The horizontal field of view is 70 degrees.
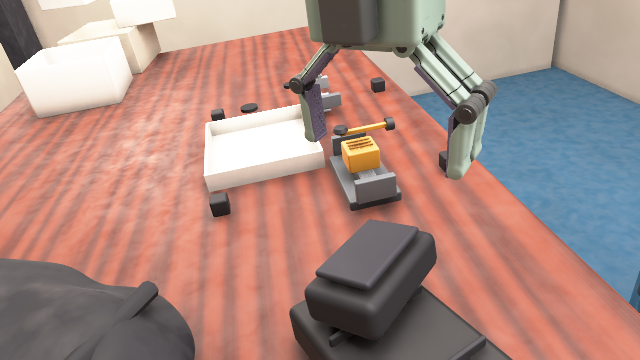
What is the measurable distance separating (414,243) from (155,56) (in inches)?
55.04

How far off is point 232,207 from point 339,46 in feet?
1.48

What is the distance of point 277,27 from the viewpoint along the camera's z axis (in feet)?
8.42

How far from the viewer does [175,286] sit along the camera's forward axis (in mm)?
586

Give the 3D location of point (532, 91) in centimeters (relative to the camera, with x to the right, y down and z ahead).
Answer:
(129.0, -53.7, 276.8)

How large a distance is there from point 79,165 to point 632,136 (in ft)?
7.75

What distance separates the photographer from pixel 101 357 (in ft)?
1.22

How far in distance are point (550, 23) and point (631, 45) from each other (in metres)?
0.57

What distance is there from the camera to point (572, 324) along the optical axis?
462 mm

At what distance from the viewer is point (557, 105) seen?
256.8cm

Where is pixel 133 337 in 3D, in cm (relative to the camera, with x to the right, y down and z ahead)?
(-16.4, 13.8, 40.0)

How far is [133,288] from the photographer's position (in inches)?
19.75

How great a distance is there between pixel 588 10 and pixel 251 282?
288.9cm

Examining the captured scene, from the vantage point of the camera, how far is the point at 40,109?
118.1cm

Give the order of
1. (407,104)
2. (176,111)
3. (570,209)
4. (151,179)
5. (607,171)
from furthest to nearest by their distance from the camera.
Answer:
(607,171) > (570,209) > (176,111) > (407,104) > (151,179)

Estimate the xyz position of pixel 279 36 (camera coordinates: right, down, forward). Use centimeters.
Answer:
(-14.2, -50.4, 160.3)

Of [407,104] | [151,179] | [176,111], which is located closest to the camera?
[151,179]

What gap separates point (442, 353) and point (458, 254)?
0.19 metres

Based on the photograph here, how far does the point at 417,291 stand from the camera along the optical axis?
45.1cm

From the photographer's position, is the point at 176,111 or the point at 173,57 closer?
the point at 176,111

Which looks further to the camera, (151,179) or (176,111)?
(176,111)

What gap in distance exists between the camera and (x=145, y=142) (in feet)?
3.22

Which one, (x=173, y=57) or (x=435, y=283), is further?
(x=173, y=57)
